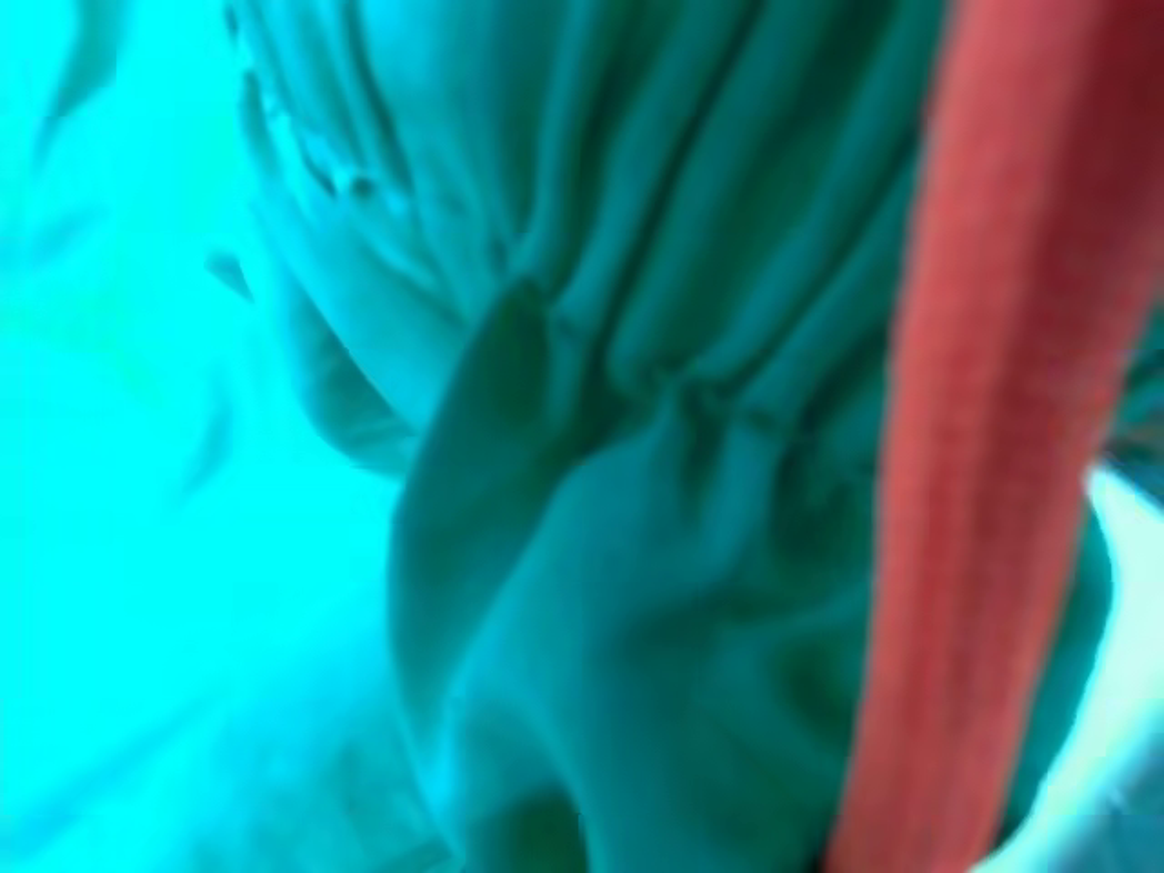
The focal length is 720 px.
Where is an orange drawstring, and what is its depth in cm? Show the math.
Pixel: (964, 455)
Opposite edges: (886, 421), (1097, 451)
Apparent span = sqrt((1097 - 886)^2 + (451 - 421)^2) = 213 px
Physical span: about 3.7 cm
Distance = focal length * physical span / apparent span = 720 * 3.7 / 213 = 12.5 cm
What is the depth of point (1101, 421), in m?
0.121
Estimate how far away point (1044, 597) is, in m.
0.127
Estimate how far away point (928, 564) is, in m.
0.126
